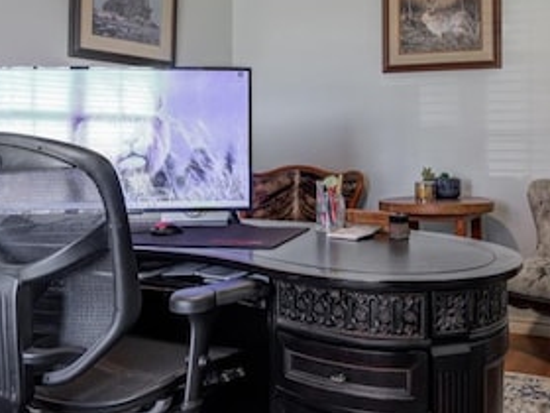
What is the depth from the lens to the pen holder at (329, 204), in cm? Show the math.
Edge pixels: (330, 176), (331, 232)
Actual span parallel to the image plane ≈ 17.6 cm
Apparent span = √((331 − 330)² + (232 − 176)²) = 56 px
Focal length ≈ 650 px
Depth = focal length × actual span ÷ apparent span = 650 × 17.6 ÷ 56 = 204.3 cm
